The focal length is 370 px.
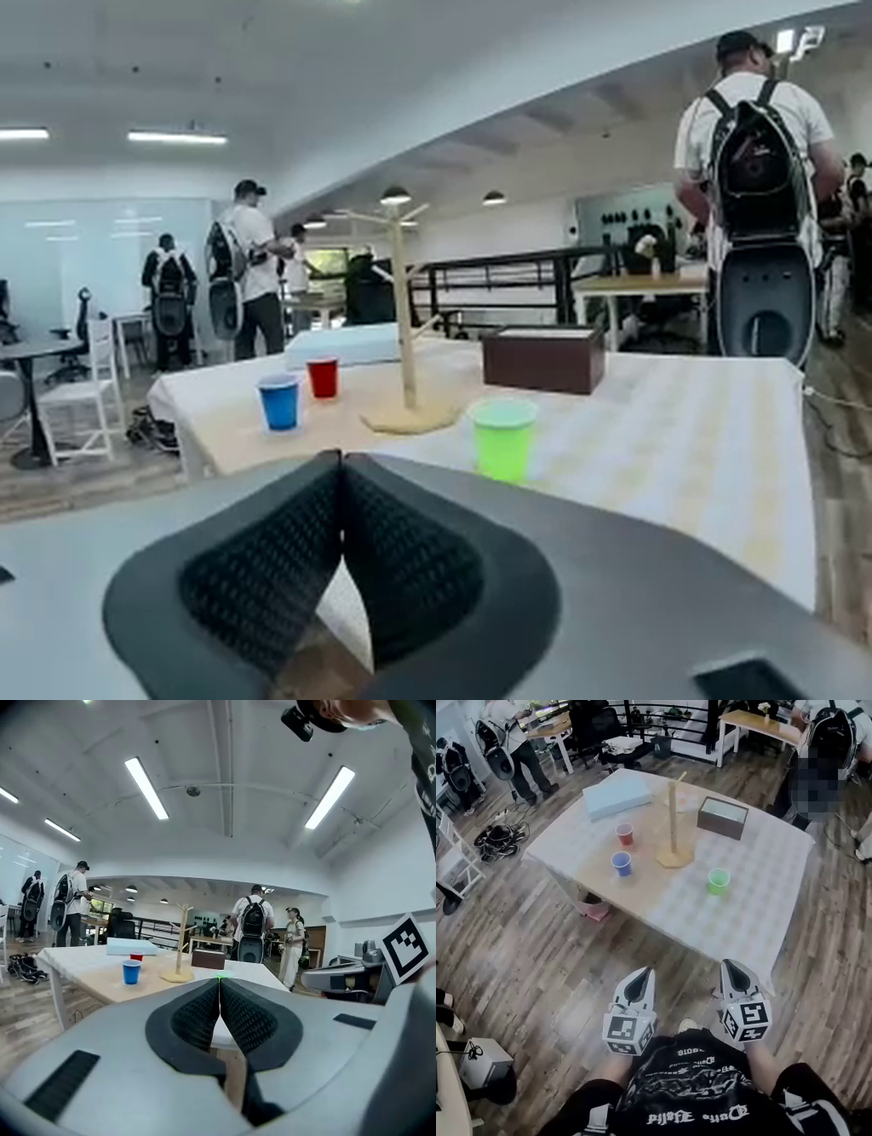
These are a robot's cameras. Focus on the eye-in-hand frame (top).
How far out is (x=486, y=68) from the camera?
2.832 meters

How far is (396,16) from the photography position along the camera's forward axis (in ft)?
10.113

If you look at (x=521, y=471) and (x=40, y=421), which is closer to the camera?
(x=521, y=471)

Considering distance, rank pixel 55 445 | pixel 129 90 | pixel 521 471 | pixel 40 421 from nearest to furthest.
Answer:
1. pixel 521 471
2. pixel 40 421
3. pixel 55 445
4. pixel 129 90

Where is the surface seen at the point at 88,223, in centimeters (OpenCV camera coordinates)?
(-491.5, -161.9, 370.3)

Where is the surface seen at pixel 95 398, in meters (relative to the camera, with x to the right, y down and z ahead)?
(-2.044, 0.414, 1.763)

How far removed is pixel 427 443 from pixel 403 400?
15.7 cm

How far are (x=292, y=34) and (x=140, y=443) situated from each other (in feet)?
15.031

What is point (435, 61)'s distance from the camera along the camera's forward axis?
121.52 inches

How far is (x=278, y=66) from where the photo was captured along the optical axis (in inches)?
146.96

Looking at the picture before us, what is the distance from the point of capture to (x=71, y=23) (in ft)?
5.809

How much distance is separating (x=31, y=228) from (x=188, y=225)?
240.7 centimetres

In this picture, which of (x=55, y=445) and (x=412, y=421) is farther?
(x=55, y=445)

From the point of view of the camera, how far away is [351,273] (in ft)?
10.175

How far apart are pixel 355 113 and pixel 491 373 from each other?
4.363 meters

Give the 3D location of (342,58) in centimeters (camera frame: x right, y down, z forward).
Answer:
(-101.1, -360.3, 371.2)

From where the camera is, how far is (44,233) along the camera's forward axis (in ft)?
10.673

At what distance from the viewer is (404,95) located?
3.436 meters

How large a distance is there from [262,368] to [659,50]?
10.310 ft

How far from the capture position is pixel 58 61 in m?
2.163

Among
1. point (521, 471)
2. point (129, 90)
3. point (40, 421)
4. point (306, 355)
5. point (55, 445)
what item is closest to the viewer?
point (521, 471)

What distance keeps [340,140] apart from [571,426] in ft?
15.664

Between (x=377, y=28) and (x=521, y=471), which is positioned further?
(x=377, y=28)
